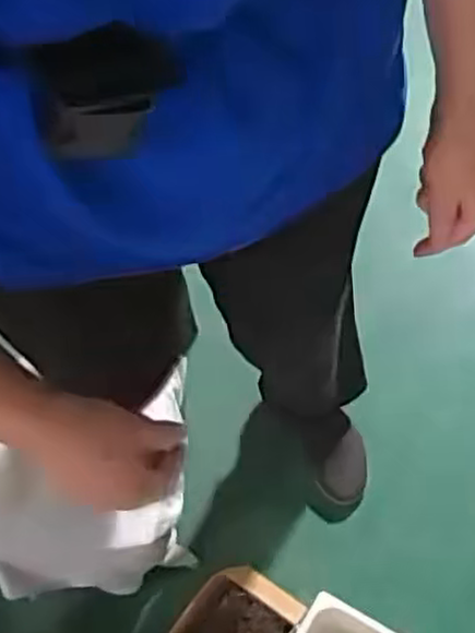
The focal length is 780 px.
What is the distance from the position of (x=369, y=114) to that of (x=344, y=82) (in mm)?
51

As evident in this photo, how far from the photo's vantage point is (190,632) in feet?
3.52

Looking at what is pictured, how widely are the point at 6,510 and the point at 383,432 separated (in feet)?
1.80

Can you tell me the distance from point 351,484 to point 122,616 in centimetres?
38.7

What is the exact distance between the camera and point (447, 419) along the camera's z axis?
121.8 centimetres

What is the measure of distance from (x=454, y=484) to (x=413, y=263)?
37.3 centimetres

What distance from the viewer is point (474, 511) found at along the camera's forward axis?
1.16 metres

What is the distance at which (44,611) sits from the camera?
44.59 inches

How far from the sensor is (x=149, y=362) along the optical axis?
0.79 m

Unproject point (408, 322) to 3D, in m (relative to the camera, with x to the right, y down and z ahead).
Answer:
(0.286, 0.010, 1.271)

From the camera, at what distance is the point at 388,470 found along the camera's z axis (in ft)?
3.86

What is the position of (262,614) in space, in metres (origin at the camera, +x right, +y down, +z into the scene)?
(0.037, 0.416, 1.074)

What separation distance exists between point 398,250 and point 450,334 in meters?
0.17

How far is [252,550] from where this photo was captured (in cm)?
115.0

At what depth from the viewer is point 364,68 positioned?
0.44 m

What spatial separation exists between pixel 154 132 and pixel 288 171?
0.374 ft

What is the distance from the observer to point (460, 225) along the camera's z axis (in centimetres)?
56.7

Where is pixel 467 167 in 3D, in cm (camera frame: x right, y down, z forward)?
(15.6, -10.0, 51.6)
